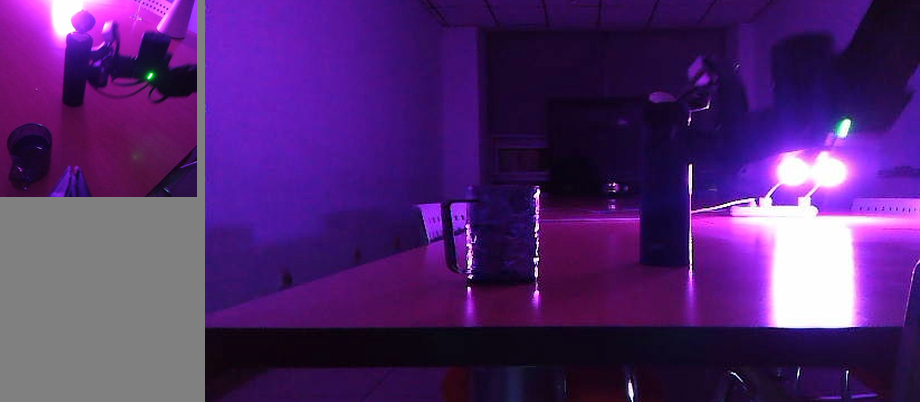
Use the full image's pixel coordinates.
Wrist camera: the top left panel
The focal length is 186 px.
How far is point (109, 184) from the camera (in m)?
0.402
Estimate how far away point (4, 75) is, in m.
0.613
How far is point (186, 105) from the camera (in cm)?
63.4
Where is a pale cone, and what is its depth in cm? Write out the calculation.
Position in the image: (175, 18)
Edges: (165, 14), (189, 20)
Size in pixels = √((189 - 165)² + (20 - 14)²) = 25 px
Actual size ≈ 13.0 cm
Depth = focal length · actual size / size in pixels = 186 · 13.0 / 25 = 96.7 cm
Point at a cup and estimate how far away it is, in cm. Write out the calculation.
Position in the image: (30, 149)
Edges: (28, 123), (32, 182)
Size in pixels = √((32 - 28)² + (182 - 123)²) = 59 px
Actual size ≈ 11.8 cm
Depth = focal length · actual size / size in pixels = 186 · 11.8 / 59 = 37.2 cm
